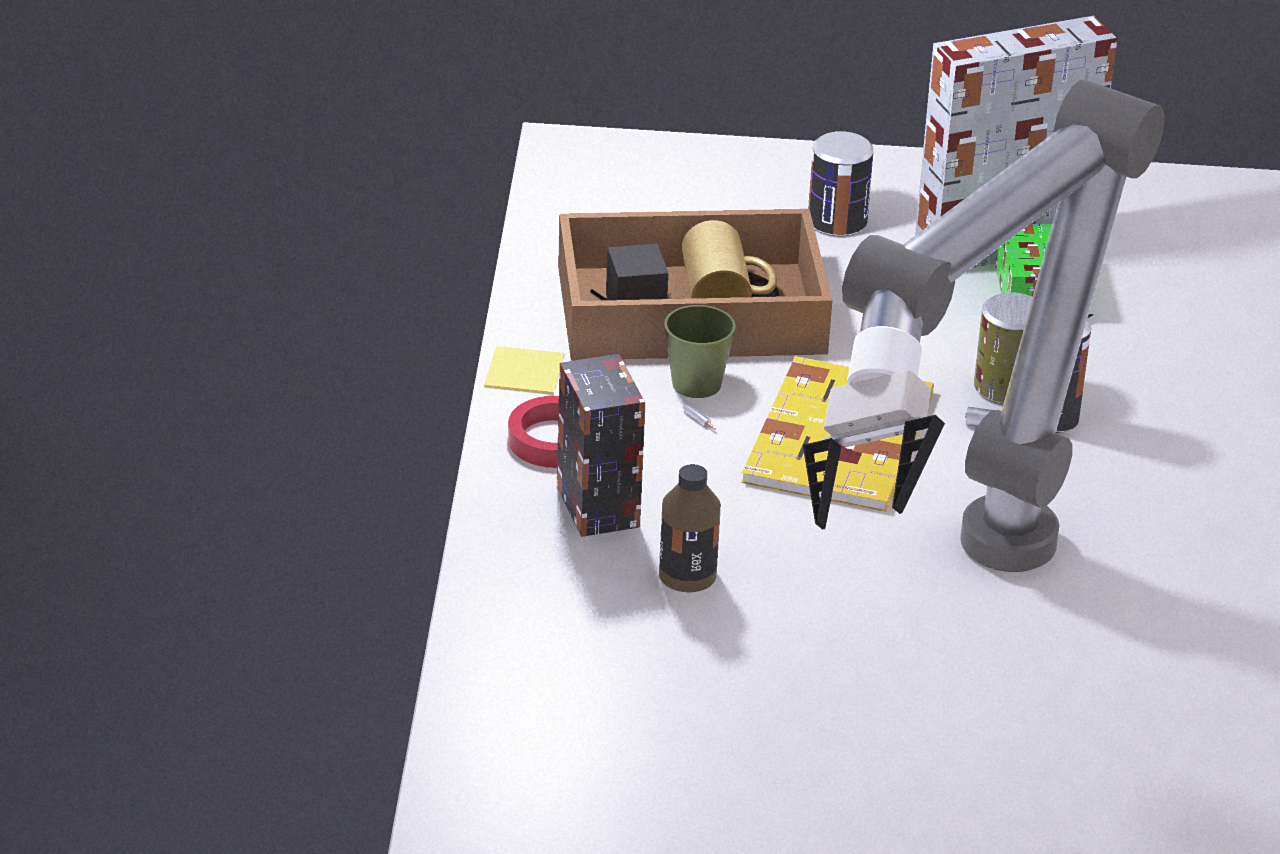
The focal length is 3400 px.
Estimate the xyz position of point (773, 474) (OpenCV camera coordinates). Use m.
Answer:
(0.146, 0.052, 3.724)

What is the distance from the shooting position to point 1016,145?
4.025 metres

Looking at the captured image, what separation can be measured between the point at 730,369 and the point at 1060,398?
1.629 feet

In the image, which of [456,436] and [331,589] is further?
[456,436]

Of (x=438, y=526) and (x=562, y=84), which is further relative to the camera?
(x=562, y=84)

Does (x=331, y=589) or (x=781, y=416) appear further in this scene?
(x=331, y=589)

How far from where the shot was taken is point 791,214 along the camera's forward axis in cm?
405.3

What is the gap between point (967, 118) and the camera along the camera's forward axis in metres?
3.973

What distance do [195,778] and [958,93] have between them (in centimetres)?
138.6

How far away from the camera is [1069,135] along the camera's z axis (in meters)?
3.439

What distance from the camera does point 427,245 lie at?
5561 millimetres

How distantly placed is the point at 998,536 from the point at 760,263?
57.2 centimetres

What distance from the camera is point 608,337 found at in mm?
3902

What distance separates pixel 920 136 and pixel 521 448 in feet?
7.561

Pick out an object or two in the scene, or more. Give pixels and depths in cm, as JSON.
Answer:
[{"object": "mug", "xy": [720, 263], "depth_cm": 395.2}, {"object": "box", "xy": [600, 444], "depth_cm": 357.8}]

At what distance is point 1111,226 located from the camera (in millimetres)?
3490

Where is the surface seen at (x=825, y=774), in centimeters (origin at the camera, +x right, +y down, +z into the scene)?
(18.3, 34.2, 334.4)

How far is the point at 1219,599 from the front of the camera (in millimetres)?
3594
